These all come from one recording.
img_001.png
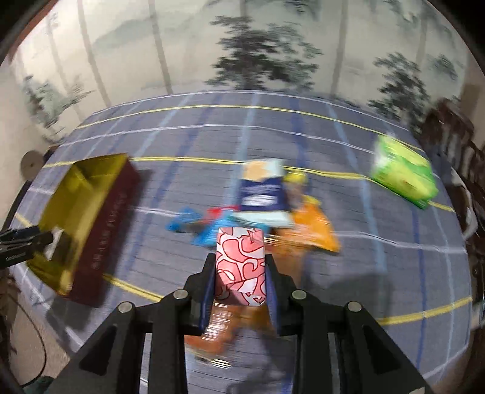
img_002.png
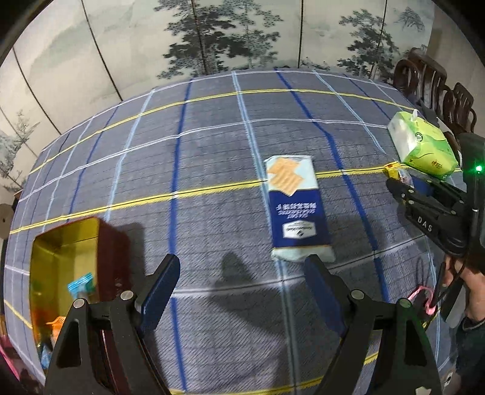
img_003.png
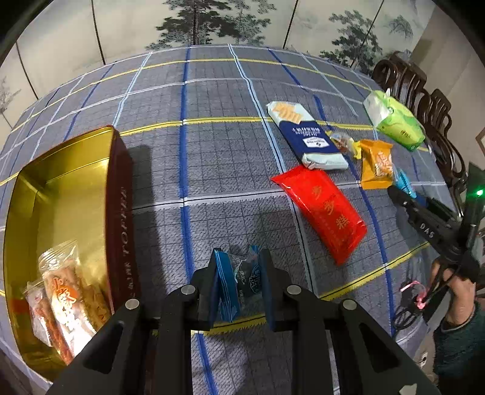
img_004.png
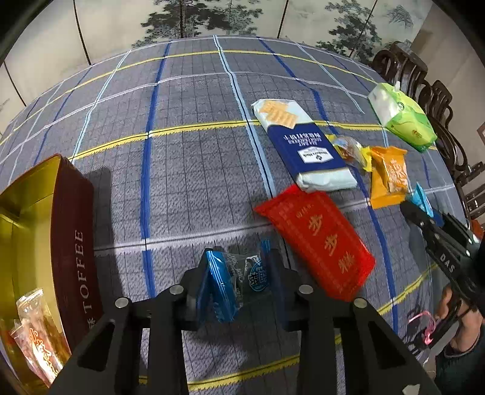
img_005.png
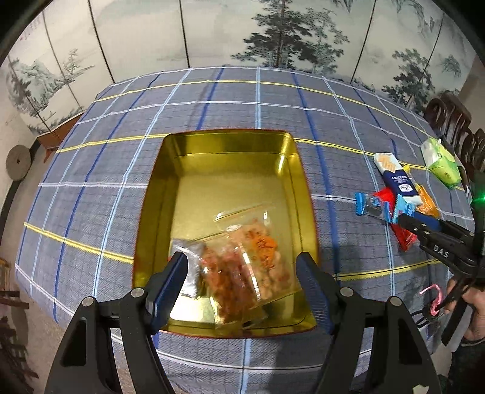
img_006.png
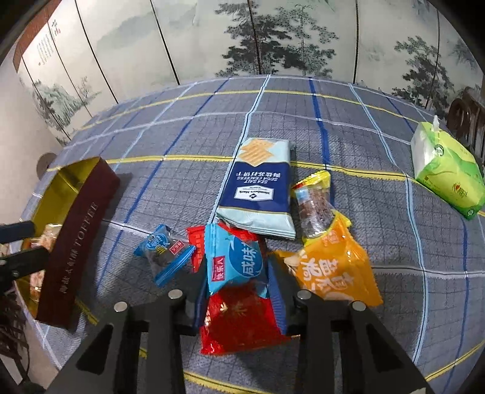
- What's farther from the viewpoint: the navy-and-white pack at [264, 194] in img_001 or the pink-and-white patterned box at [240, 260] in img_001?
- The navy-and-white pack
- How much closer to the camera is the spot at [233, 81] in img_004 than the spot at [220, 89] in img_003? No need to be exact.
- 0.03 m
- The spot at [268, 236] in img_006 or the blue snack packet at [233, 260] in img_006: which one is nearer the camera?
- The blue snack packet at [233, 260] in img_006
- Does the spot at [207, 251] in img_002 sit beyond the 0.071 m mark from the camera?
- Yes
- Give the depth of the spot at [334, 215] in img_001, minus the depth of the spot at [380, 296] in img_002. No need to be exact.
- 0.09 m
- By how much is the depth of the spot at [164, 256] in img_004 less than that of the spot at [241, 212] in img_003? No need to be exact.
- 0.05 m
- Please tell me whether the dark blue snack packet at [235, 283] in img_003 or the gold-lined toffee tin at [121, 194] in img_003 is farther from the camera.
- The gold-lined toffee tin
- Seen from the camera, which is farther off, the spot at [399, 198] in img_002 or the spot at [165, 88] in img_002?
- The spot at [165, 88] in img_002
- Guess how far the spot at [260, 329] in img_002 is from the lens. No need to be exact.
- 0.14 m
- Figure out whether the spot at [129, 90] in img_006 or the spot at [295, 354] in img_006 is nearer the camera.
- The spot at [295, 354] in img_006
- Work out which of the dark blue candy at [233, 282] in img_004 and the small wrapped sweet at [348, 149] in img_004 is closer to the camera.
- The dark blue candy
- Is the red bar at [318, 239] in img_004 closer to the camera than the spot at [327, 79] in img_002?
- Yes
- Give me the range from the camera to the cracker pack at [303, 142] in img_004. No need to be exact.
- 0.15 m
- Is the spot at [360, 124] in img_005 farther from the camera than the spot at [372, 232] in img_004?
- Yes
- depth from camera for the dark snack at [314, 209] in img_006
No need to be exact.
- 0.13 m
